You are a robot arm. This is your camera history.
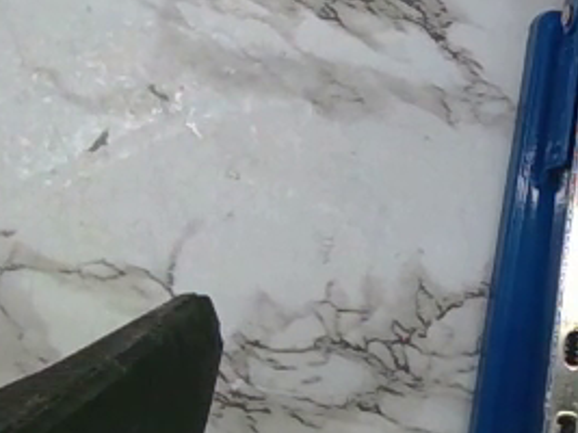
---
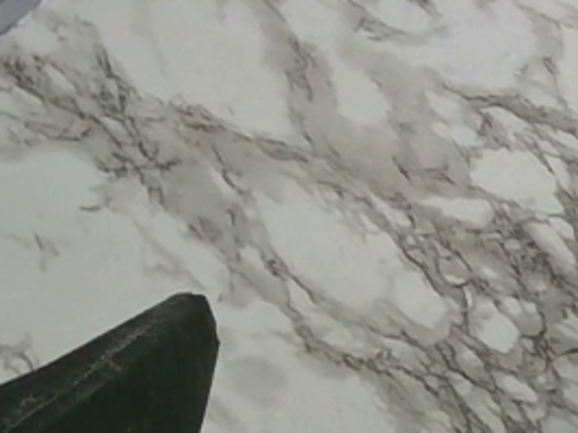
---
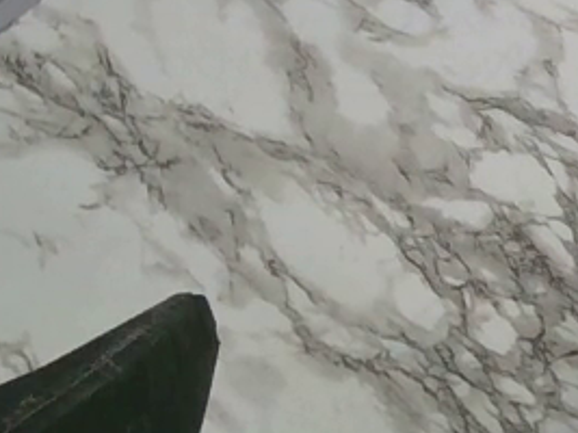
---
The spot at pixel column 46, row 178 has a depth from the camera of 47.5 centimetres.
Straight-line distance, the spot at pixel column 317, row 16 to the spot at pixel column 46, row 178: 18.0 centimetres.
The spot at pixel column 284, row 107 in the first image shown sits 26.1 centimetres from the camera.
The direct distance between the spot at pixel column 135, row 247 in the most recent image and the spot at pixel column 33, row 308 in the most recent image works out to 5.1 centimetres.
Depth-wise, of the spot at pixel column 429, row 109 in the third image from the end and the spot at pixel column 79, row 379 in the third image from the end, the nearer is the spot at pixel column 79, row 379 in the third image from the end.
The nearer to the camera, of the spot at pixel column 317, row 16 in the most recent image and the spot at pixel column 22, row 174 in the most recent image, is the spot at pixel column 22, row 174 in the most recent image.
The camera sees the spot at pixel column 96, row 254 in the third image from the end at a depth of 26.0 centimetres.
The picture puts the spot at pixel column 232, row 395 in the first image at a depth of 25.9 centimetres.
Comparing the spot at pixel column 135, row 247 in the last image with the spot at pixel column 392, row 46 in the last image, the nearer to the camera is the spot at pixel column 135, row 247 in the last image.
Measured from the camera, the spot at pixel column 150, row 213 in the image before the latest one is 47.8 centimetres away.
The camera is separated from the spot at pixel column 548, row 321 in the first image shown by 23.4 centimetres.
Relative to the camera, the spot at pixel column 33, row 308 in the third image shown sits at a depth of 44.5 centimetres.
